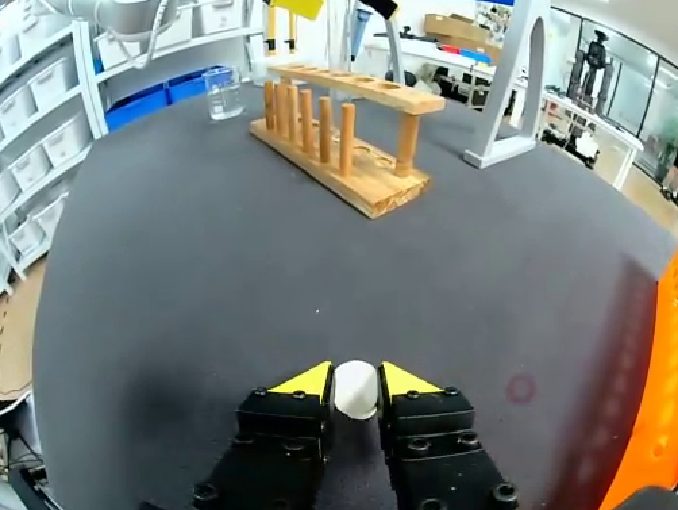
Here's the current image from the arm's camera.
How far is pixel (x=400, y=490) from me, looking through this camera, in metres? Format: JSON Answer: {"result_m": 0.054}
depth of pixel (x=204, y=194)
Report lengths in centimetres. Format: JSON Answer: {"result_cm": 24.4}
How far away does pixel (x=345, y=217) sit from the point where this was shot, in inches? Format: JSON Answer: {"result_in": 8.4}
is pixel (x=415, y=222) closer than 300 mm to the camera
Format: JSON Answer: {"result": true}
